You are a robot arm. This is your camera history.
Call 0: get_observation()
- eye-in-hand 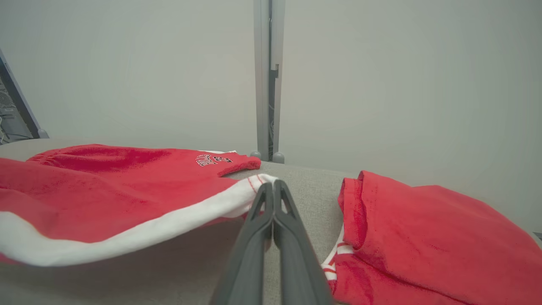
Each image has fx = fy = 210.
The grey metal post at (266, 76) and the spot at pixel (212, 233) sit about 49 centimeters from each other.
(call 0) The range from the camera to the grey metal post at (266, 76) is 58 centimeters.
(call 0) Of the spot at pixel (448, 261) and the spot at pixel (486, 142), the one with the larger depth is the spot at pixel (486, 142).
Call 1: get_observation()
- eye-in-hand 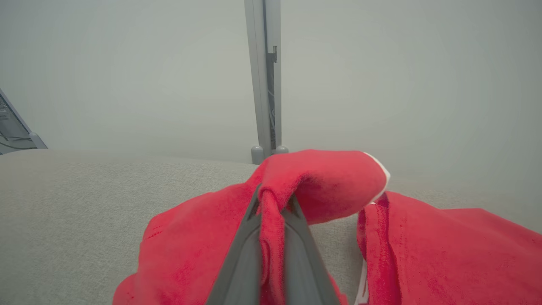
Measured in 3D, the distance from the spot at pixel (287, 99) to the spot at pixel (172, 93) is 34 centimeters.
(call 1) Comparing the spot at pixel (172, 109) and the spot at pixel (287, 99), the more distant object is the spot at pixel (172, 109).
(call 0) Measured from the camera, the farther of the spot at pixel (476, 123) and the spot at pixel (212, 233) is the spot at pixel (476, 123).
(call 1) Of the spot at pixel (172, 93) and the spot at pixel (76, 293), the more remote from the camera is the spot at pixel (172, 93).
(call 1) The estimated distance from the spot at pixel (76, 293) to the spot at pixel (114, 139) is 74 centimeters.
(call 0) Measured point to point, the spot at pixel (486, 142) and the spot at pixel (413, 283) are 62 centimeters apart.
